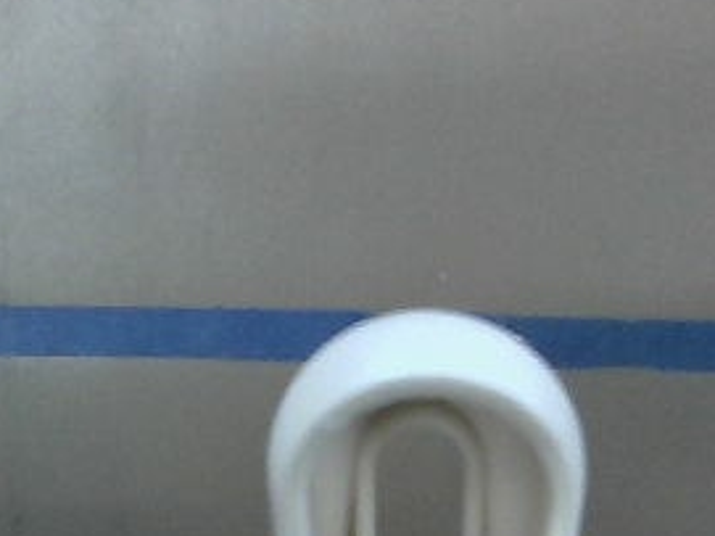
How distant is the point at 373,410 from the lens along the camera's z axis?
129mm

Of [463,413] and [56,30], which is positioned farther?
[56,30]

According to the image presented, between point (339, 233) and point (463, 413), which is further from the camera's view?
point (339, 233)

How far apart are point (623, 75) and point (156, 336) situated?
10.0 centimetres

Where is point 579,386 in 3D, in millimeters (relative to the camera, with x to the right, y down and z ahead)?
(42, 23, 231)

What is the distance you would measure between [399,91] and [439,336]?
4.56 inches

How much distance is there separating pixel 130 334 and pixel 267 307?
0.090ft

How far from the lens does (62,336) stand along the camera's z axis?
0.236 m

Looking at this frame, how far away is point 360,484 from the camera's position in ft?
0.433

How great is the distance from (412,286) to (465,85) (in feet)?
0.126

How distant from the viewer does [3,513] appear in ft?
0.784

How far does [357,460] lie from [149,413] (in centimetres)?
11.4

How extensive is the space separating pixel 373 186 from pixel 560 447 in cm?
11.9

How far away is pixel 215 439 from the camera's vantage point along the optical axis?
0.774 feet

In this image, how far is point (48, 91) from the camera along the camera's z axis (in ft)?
0.767

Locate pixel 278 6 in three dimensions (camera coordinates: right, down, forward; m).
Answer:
(-0.015, -0.048, 0.231)

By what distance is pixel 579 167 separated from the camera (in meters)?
0.229

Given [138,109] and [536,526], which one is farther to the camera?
[138,109]

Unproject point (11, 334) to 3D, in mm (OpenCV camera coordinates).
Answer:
(-68, 13, 237)

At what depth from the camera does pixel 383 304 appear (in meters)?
0.233

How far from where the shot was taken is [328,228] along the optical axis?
232 mm
